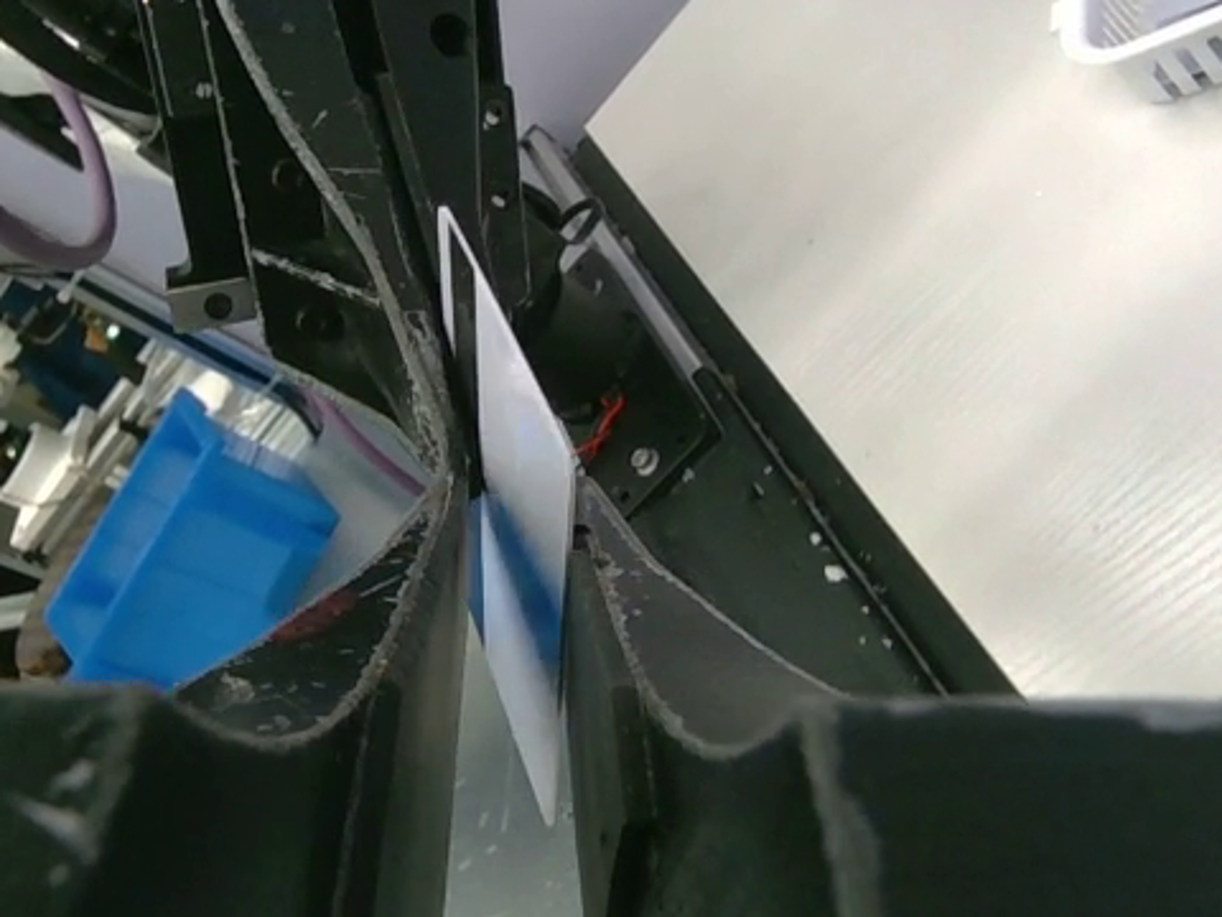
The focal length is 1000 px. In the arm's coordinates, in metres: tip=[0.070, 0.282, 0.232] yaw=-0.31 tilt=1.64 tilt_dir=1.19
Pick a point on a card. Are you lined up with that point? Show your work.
Card: at (525, 508)
Where the gripper would land if it went straight down: (1152, 863)
Error right in the image ≈ 0.007 m (as if seen from straight overhead; perspective puts the point's pixel left of the landing spot)
Error up in the image ≈ -0.008 m (as if seen from straight overhead; perspective puts the point's pixel above the landing spot)
Image right, in the arm's axes = (cos(yaw), sin(yaw)) = (cos(-0.31), sin(-0.31)) = (0.952, -0.305)
Image up, in the arm's axes = (-sin(yaw), cos(yaw)) = (0.305, 0.952)
Move = error right × image right + error up × image up = 0.007 × (0.952, -0.305) + (-0.008) × (0.305, 0.952) = (0.004, -0.010) m
New position = tip + move = (0.070, 0.282) + (0.004, -0.010) = (0.074, 0.272) m
Distance to move = √(0.004² + (-0.010)²) = 0.011 m
Lined up (within 0.02 m)? 0.011 < 0.02, so yes
